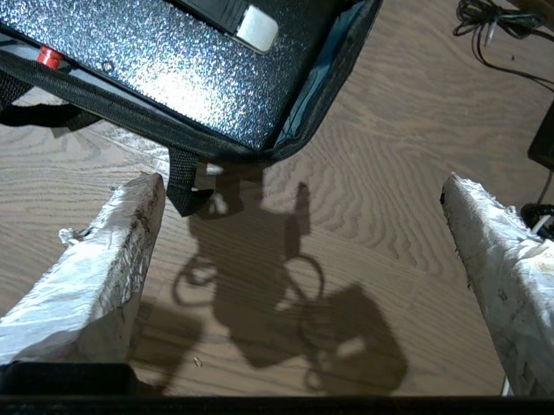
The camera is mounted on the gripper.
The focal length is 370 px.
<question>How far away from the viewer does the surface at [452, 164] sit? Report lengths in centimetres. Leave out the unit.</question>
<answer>50.4</answer>
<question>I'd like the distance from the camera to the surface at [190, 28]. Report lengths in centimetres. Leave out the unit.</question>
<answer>27.3</answer>
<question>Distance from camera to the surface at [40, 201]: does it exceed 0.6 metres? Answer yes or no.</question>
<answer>No.</answer>
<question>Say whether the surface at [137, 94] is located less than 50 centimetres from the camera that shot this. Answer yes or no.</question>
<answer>Yes.</answer>
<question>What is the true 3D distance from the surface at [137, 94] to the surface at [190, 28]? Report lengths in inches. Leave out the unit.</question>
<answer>2.5</answer>
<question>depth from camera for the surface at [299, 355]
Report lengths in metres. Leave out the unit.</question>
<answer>0.497</answer>
